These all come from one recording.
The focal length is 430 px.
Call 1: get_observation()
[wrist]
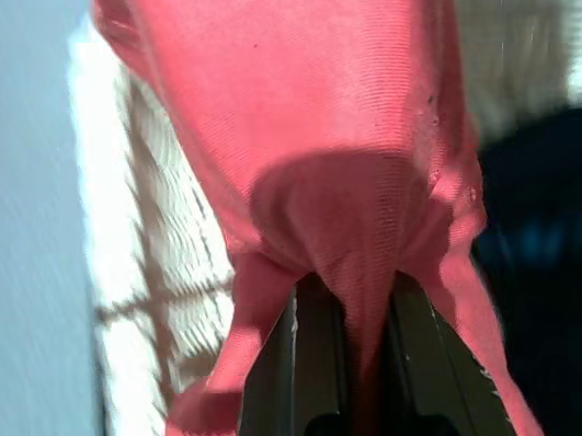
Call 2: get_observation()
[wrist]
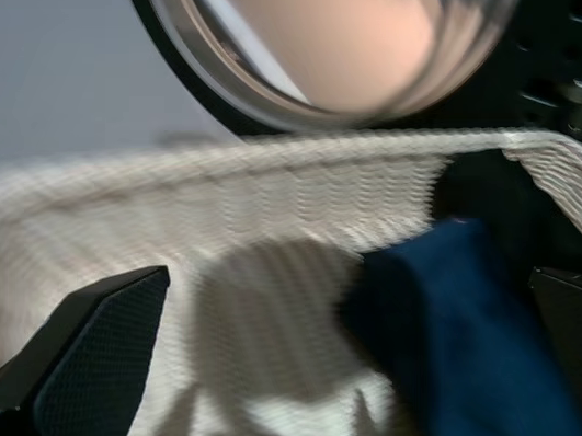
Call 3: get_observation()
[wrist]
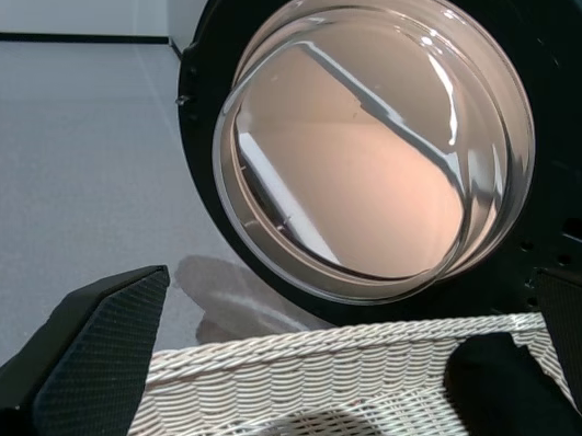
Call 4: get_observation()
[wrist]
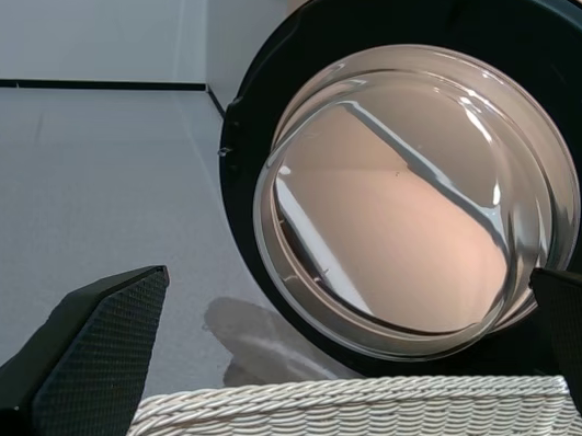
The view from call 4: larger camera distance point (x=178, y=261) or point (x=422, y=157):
point (x=178, y=261)
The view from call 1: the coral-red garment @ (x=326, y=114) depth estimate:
10.0 cm
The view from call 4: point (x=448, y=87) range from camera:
32.7 cm
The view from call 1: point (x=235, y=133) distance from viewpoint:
10.7 cm
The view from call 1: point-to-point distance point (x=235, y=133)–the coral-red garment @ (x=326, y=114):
2.3 cm
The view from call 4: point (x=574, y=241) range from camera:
33.0 cm
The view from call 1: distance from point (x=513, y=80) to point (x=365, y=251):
16.3 cm
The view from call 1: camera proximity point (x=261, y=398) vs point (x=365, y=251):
point (x=261, y=398)
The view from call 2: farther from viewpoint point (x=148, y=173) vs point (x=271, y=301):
point (x=271, y=301)
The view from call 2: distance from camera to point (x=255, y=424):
21.1 cm
